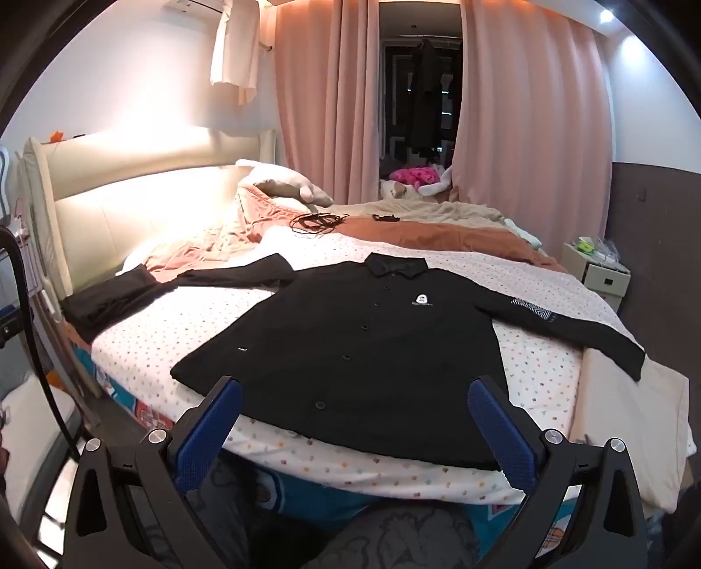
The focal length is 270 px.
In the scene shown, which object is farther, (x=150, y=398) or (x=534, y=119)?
(x=534, y=119)

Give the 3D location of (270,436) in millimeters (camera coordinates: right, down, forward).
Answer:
(-106, 175, 308)

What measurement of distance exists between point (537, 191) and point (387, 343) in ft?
5.725

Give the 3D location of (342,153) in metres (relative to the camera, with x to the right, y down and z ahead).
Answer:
(-0.068, -1.025, 1.679)

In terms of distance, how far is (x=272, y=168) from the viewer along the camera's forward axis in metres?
1.336

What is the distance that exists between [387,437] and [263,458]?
0.531 feet

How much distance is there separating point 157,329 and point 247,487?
1.290 ft

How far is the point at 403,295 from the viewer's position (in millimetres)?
670

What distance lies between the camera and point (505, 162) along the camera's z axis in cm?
142.1

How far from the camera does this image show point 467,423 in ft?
0.990

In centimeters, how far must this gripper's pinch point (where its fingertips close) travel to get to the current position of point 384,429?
21.3

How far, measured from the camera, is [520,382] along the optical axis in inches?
14.72

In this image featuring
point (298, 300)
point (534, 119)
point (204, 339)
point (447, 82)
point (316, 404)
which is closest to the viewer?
point (316, 404)

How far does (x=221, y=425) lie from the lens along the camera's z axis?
0.088m

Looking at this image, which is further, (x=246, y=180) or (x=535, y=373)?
(x=246, y=180)

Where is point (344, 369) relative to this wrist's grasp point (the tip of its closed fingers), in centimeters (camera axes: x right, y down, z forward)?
(-1.3, 6.8, 27.6)

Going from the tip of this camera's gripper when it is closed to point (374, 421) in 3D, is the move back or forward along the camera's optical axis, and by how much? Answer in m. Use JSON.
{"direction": "forward", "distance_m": 0.185}

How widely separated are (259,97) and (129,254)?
166.7 centimetres

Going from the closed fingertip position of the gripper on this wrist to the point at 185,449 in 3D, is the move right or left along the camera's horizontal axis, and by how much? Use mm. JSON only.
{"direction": "left", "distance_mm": 52}

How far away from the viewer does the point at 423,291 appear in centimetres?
68.9

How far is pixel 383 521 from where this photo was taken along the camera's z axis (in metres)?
0.241

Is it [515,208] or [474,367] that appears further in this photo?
[515,208]

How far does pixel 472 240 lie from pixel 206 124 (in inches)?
66.77

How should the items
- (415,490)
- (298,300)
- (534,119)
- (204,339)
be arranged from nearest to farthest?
(415,490)
(204,339)
(298,300)
(534,119)

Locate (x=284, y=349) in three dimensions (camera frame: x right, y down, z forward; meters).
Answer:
(-0.116, 0.082, 0.443)

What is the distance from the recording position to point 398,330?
515mm

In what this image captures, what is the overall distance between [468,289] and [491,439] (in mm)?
680
